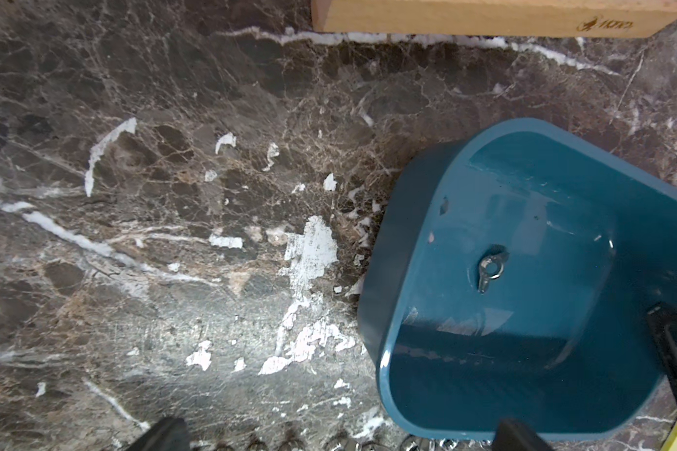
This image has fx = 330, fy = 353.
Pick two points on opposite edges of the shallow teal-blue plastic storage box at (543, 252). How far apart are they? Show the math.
True size ≈ 16.5 cm
Edge pixels: (451, 437), (596, 147)
Apparent size = √((596 − 451)² + (437 − 147)²) = 324 px
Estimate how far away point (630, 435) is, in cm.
39.0
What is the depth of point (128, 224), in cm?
17.0
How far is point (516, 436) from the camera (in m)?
0.084
